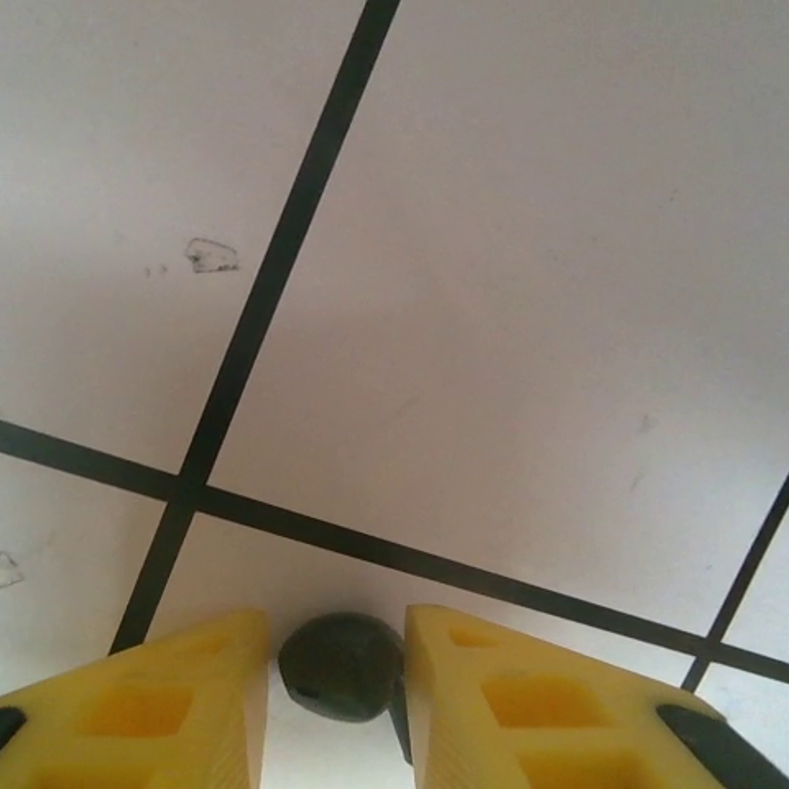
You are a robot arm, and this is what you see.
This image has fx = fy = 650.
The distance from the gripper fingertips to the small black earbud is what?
0.4cm

